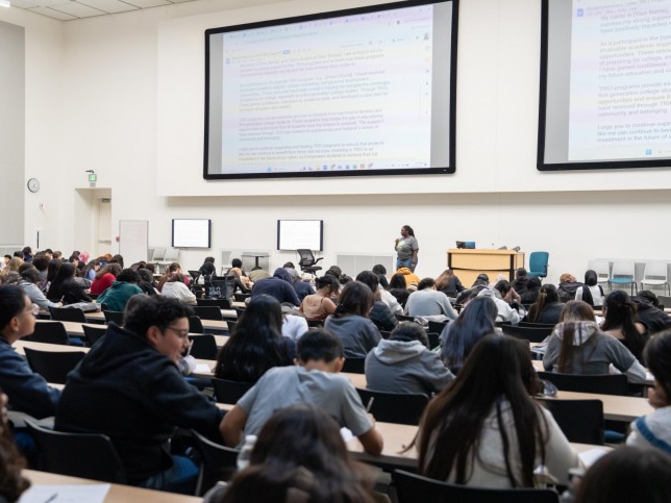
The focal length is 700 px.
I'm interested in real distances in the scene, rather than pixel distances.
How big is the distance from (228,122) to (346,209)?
3346 mm

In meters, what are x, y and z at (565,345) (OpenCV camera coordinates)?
(1.33, 0.54, 4.08)

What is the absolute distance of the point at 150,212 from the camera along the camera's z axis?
17.0m

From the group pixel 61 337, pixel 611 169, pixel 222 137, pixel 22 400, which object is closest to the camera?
pixel 22 400

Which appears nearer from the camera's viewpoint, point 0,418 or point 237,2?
point 0,418

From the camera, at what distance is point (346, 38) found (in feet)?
46.2

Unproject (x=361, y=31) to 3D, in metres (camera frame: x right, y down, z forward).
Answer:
(0.51, -4.37, 13.93)

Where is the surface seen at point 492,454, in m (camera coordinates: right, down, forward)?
(0.47, 0.61, 2.11)

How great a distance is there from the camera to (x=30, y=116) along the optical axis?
17181 millimetres

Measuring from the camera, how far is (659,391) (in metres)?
2.27

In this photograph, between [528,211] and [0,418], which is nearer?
[0,418]

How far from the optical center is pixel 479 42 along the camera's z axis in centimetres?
1301

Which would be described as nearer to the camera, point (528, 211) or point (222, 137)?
point (528, 211)

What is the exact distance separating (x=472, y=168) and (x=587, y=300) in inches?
210

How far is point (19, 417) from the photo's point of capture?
2999 mm

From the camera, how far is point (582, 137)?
40.0ft

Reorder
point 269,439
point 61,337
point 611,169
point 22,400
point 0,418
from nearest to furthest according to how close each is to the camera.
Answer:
point 269,439 → point 0,418 → point 22,400 → point 61,337 → point 611,169

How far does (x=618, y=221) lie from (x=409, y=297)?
22.4ft

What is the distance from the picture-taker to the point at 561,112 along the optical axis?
12.4 m

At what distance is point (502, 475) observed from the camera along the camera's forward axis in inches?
83.0

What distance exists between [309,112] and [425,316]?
852 cm

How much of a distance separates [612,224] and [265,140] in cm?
719

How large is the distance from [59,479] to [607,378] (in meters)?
2.78
